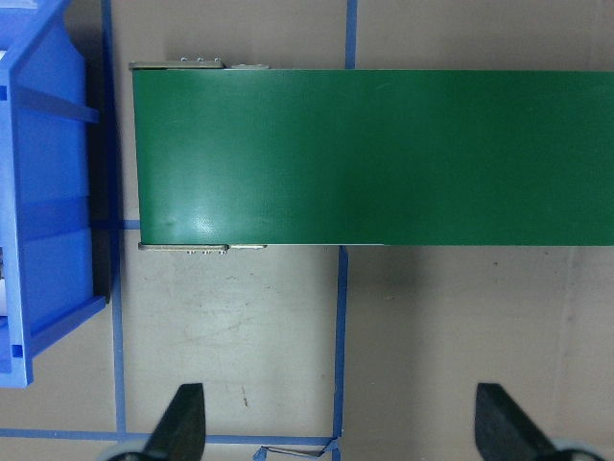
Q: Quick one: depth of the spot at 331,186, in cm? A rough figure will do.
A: 39 centimeters or so.
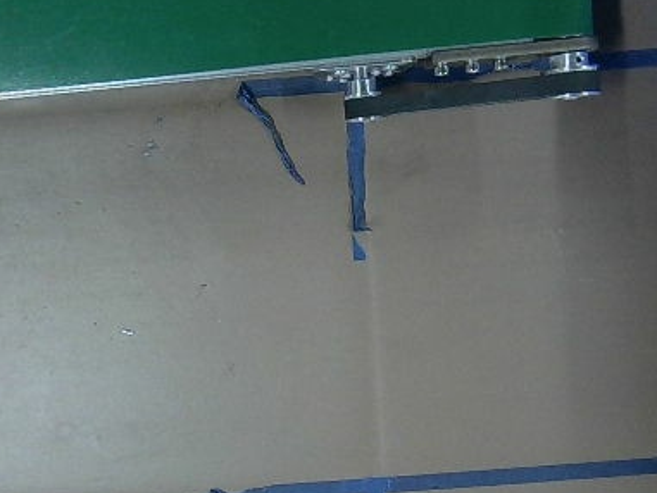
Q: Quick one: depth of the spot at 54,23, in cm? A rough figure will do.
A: 38 centimeters or so.
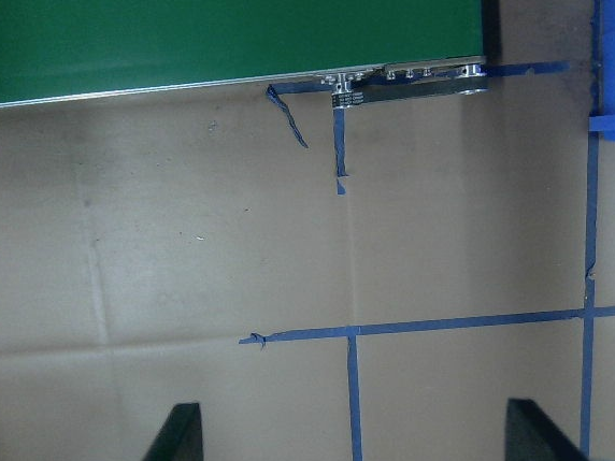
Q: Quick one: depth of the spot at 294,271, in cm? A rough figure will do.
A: 49 centimeters or so.
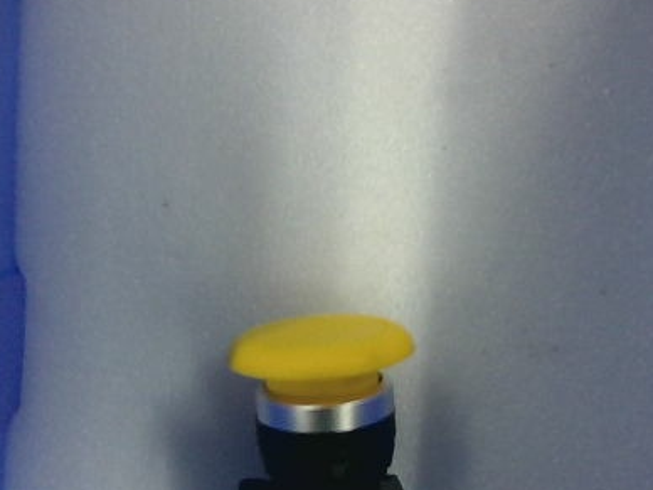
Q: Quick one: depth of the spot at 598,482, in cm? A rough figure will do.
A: 20 centimeters or so.
